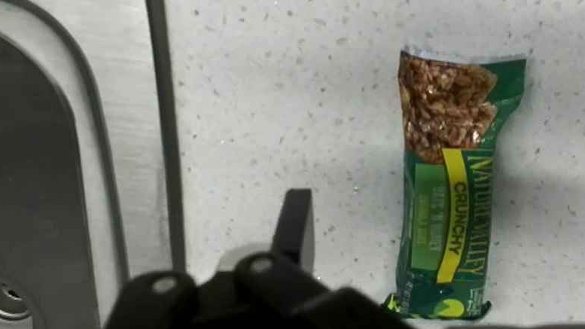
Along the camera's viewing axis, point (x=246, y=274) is 4.5 inches out.
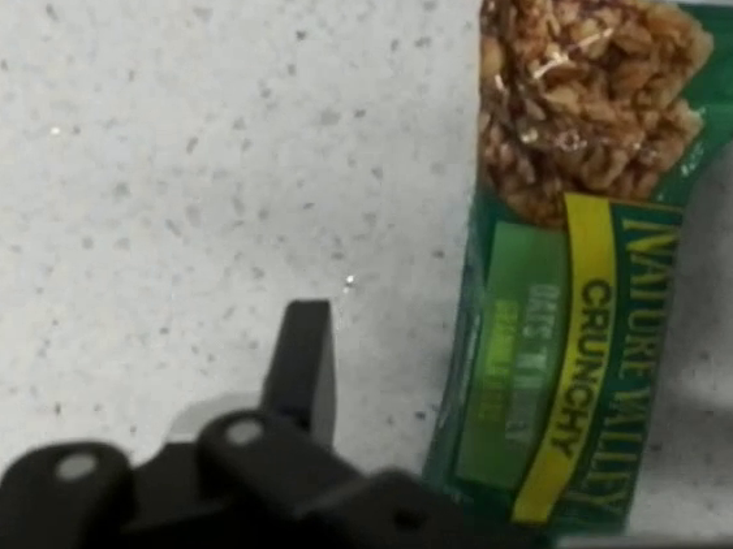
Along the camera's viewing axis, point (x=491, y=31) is 6.5 inches out.
